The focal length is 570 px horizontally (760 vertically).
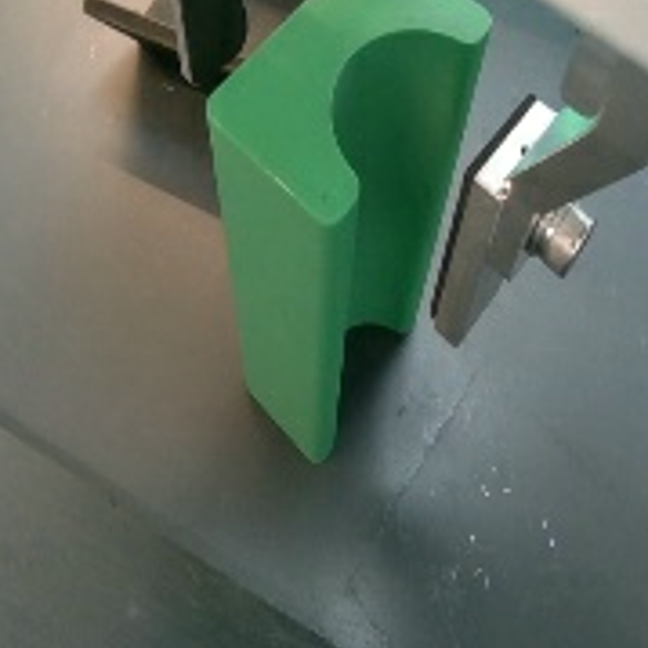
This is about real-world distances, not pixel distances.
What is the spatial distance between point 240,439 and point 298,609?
0.146 feet

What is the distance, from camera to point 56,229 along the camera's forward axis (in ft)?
0.722

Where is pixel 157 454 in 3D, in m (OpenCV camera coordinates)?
(-0.056, 0.033, 0.189)

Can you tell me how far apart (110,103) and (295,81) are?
0.159 m

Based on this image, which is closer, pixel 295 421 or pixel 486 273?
pixel 486 273

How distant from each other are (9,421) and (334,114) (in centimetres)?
14.3

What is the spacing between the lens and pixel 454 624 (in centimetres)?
17.4

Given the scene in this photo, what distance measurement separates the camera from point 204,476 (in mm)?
187

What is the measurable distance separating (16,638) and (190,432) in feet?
0.239

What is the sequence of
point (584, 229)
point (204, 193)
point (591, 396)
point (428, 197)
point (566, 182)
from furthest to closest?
1. point (204, 193)
2. point (591, 396)
3. point (428, 197)
4. point (584, 229)
5. point (566, 182)

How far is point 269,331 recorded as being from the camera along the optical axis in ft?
0.500

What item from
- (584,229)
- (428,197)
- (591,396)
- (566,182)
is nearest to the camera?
(566,182)

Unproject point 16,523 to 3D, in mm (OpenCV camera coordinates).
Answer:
(-84, 41, 153)

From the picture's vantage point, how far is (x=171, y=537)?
0.589 feet

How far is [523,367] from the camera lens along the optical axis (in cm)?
20.5

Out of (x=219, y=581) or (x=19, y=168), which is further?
(x=19, y=168)

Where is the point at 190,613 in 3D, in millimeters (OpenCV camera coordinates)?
(-36, 57, 151)

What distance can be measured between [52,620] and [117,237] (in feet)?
0.385

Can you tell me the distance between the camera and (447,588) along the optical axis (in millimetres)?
177

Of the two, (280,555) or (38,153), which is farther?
(38,153)

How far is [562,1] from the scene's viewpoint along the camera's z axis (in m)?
0.068

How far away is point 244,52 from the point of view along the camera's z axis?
9.80 inches

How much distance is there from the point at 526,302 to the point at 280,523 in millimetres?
109
